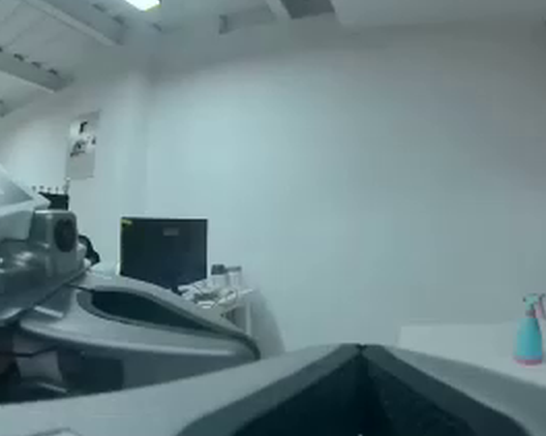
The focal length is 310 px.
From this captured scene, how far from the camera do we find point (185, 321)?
18.1 centimetres

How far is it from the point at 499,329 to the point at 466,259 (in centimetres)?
73.1

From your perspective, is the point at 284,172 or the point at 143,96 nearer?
the point at 284,172

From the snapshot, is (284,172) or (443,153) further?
(284,172)

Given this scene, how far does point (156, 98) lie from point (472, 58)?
7.995ft

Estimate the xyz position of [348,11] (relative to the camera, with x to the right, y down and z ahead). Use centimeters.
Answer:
(40.7, -127.6, 164.2)

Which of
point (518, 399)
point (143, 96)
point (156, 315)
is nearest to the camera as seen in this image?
point (518, 399)

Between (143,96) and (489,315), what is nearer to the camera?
(489,315)

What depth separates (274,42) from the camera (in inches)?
81.87

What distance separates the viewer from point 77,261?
0.584 ft

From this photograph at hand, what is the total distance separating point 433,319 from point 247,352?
5.904 feet

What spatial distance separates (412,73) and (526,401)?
2003 mm

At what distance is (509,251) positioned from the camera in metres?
1.409

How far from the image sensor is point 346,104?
6.028 ft

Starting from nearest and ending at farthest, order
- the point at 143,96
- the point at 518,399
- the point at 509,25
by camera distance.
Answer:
the point at 518,399 < the point at 509,25 < the point at 143,96

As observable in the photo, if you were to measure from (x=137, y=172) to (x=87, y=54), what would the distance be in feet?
4.627

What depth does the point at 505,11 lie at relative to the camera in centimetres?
130.2

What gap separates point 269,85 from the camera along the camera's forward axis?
2.081 metres

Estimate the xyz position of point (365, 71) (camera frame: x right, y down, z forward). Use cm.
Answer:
(55.1, -93.6, 178.3)

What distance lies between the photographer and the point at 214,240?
2255mm

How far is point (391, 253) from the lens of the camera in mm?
1713

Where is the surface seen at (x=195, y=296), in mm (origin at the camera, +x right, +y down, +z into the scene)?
(-428, 426, 1743)

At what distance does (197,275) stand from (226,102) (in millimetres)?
1227
